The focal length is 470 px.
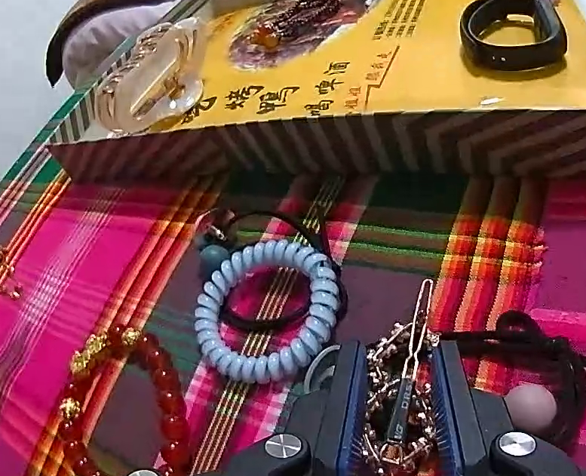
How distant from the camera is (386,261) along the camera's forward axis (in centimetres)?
16.2

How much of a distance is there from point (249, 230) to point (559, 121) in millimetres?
130

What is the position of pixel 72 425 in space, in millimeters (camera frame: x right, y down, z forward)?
(-94, 74, 163)

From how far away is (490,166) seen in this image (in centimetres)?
16.1

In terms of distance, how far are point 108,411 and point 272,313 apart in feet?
0.262

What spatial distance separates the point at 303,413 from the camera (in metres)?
0.092

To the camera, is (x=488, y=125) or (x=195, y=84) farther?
(x=195, y=84)

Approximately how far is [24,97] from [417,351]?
148.2 centimetres

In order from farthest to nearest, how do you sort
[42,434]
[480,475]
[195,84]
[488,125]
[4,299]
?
[195,84] → [4,299] → [42,434] → [488,125] → [480,475]

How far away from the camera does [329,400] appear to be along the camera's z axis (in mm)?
92

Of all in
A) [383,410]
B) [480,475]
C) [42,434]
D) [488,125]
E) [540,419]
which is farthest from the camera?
[42,434]

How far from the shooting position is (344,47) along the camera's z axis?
10.40 inches

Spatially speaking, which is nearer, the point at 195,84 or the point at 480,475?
the point at 480,475

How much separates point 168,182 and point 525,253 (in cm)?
18.3

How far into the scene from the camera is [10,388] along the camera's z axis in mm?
196

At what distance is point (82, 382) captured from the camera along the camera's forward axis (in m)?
0.177

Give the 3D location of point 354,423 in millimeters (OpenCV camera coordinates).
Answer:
(11, 37, 87)

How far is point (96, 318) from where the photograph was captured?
0.201 metres

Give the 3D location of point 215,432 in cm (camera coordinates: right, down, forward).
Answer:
(-2.8, 6.4, 14.5)

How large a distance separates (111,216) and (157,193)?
3.2 cm

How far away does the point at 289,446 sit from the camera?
0.260ft

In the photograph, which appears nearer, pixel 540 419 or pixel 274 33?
pixel 540 419

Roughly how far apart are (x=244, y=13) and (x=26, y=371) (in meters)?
0.324
